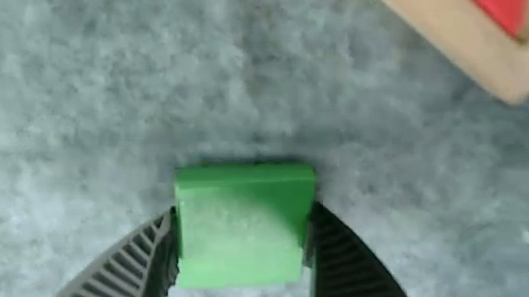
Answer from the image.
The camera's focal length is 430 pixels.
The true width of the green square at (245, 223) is 1.4 in.
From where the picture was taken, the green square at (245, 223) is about 4.5 in away.
